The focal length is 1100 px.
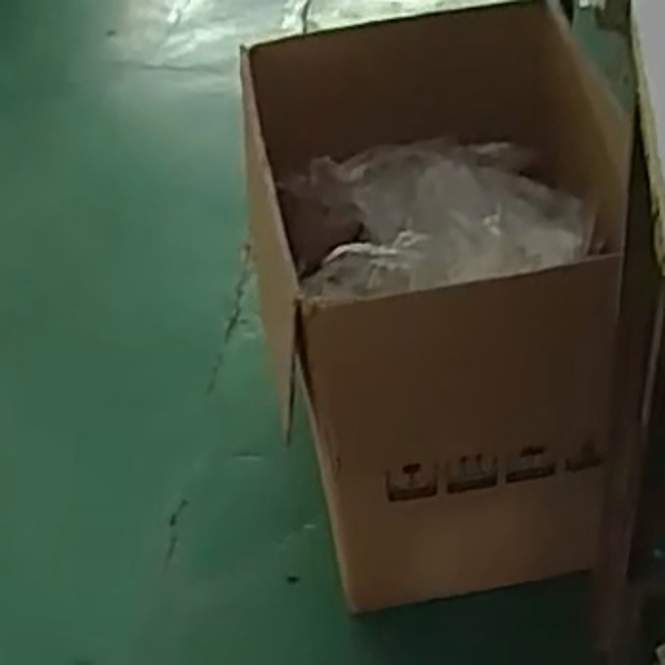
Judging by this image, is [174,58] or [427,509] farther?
[174,58]

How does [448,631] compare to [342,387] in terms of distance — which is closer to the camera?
[342,387]

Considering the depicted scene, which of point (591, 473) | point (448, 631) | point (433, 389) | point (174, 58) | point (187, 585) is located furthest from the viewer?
point (174, 58)

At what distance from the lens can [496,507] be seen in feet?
3.92

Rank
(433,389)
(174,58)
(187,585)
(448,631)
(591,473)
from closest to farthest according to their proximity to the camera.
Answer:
(433,389) < (591,473) < (448,631) < (187,585) < (174,58)

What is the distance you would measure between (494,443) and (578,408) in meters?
0.09

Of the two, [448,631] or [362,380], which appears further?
[448,631]

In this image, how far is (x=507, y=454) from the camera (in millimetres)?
1108

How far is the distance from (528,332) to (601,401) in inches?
4.92

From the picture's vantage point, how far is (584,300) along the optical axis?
0.93m

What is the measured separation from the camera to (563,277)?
3.131ft

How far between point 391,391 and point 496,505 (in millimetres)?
266

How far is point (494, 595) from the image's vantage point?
1.30 metres

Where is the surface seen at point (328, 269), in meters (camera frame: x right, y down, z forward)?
(-0.003, -0.070, 1.255)

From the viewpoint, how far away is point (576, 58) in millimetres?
1360

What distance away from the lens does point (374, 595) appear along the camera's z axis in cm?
127.1

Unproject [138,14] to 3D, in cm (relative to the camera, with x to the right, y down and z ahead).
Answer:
(-42.7, -69.9, 251.7)

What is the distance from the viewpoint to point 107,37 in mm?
2537

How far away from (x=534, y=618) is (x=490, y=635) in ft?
0.19

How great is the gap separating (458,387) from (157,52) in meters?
1.68

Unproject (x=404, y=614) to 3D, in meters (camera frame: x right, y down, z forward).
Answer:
(0.089, 0.345, 1.318)

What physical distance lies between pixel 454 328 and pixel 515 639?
1.629 ft

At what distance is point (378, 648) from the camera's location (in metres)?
1.34
